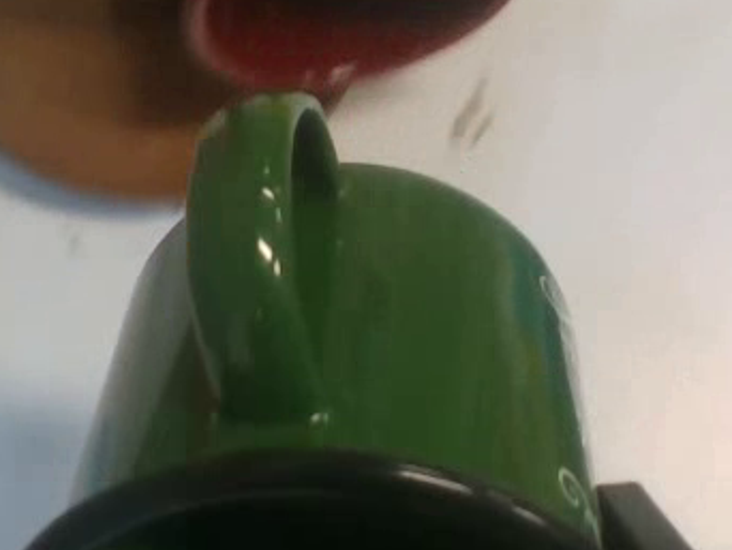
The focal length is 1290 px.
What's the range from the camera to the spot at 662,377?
roughly 419 mm
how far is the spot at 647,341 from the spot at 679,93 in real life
roughly 85 mm
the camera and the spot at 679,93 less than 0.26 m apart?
nope
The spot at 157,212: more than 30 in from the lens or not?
nope
